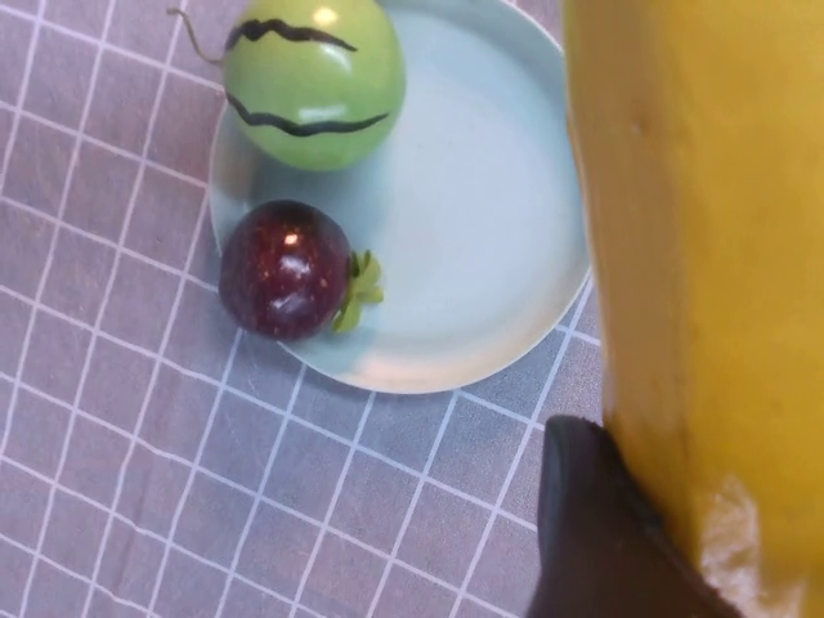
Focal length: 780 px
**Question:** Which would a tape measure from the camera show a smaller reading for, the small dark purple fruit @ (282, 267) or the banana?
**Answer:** The banana.

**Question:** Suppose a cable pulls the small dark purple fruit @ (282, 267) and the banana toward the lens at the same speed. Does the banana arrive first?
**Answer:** Yes.

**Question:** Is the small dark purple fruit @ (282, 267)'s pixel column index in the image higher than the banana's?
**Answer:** No.

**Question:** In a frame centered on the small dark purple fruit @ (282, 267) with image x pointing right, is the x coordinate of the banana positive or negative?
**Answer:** Positive.

